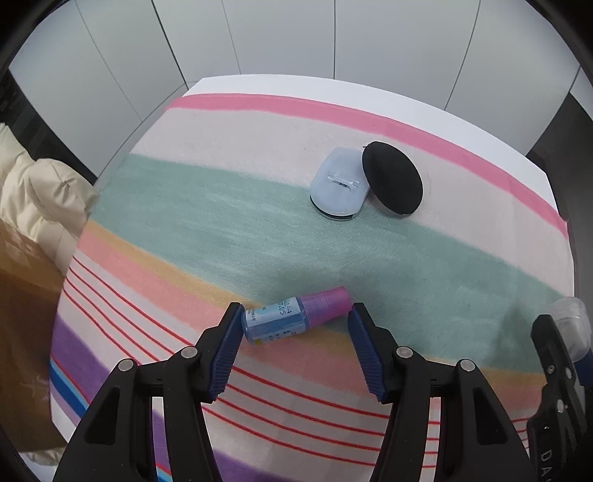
the spot at x=300, y=217 z distance from camera: 6.0 in
the spot at x=147, y=172 depth from viewpoint: 7.2 in
Euclidean the spot at x=395, y=88–the spot at x=428, y=119: 28.5 in
